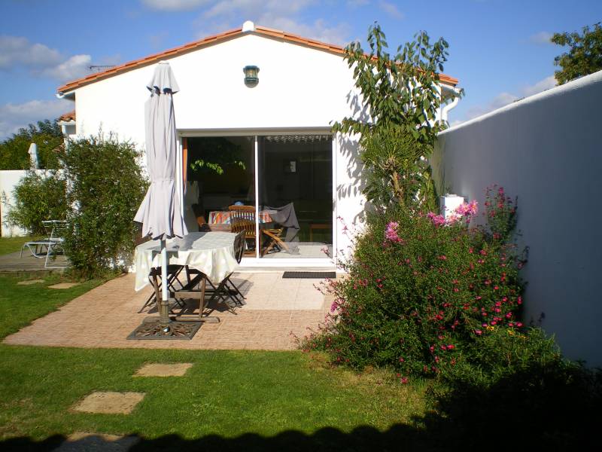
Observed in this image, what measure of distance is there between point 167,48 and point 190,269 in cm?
482

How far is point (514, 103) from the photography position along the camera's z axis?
5.90 m

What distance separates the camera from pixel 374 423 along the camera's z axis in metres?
4.27

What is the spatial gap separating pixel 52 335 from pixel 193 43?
5976 millimetres

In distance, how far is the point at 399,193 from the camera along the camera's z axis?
9.23 metres

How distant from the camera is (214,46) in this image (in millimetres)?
10367

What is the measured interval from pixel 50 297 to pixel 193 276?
8.66 ft

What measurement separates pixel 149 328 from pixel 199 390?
2226mm

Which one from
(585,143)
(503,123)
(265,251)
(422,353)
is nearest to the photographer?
(585,143)

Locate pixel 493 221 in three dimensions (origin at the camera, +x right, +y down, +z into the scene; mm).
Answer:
(2102, -45, 6020)

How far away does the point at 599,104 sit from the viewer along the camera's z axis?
13.2 feet

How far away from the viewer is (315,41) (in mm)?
10188

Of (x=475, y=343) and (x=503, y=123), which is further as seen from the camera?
(x=503, y=123)

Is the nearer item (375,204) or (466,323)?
(466,323)

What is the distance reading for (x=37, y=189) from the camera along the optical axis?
1658cm

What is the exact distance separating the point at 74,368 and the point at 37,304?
127 inches

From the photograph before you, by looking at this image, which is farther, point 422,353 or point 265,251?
point 265,251

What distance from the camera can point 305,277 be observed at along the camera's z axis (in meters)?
10.2

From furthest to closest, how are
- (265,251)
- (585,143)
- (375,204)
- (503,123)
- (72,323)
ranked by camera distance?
1. (265,251)
2. (375,204)
3. (72,323)
4. (503,123)
5. (585,143)

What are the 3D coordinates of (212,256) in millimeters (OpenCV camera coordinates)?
(-1142, 393, 7109)

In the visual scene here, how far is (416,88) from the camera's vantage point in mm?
9203

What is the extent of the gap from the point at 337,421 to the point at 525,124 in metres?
3.44

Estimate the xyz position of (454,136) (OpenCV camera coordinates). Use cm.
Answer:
(241, -140, 866)
